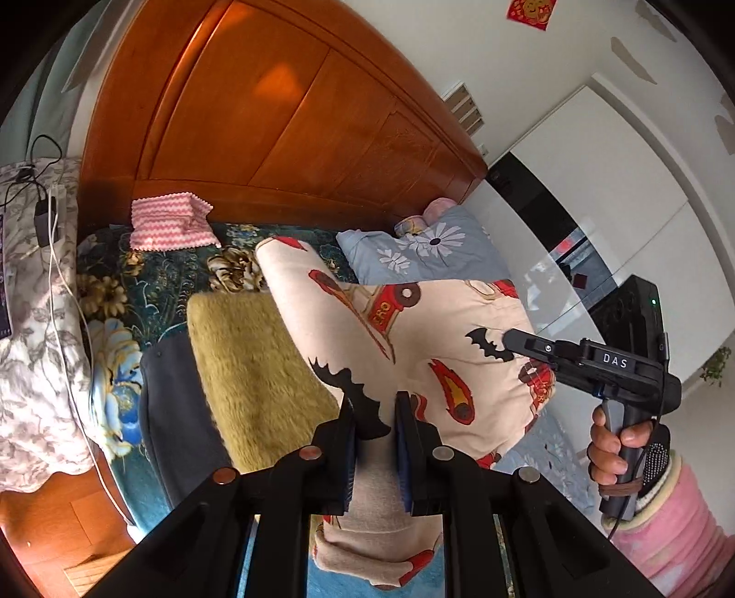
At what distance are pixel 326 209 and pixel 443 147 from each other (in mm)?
552

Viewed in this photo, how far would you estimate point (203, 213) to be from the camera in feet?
1.768

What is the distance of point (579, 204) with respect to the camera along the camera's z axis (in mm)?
1388

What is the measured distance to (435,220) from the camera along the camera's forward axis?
1.181m

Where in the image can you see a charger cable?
[50,216]

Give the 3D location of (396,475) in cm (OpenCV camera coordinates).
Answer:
(1.0, 5.9, 9.8)

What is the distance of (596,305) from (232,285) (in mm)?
2099

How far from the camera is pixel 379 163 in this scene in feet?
2.668

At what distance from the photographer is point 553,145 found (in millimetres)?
1324

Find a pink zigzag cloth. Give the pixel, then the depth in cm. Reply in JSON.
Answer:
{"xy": [169, 221], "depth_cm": 45.0}

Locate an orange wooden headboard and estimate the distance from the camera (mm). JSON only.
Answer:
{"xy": [275, 119], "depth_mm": 475}

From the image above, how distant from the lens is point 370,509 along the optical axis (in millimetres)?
95

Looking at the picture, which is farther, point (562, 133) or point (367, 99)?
point (562, 133)

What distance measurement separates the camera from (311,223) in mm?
839

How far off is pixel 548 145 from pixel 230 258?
78.59 inches

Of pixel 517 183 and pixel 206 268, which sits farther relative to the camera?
pixel 517 183

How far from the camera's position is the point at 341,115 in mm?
571

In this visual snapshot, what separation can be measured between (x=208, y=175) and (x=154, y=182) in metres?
0.126

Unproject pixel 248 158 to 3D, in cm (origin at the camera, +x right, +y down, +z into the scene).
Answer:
(-27.6, -37.2, 51.7)

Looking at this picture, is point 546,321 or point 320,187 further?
point 546,321
